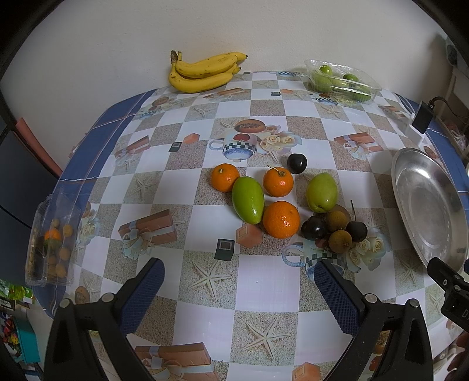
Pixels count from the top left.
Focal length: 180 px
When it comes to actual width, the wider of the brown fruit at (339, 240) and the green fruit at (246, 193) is the green fruit.
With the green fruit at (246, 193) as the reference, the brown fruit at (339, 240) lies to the right in the picture.
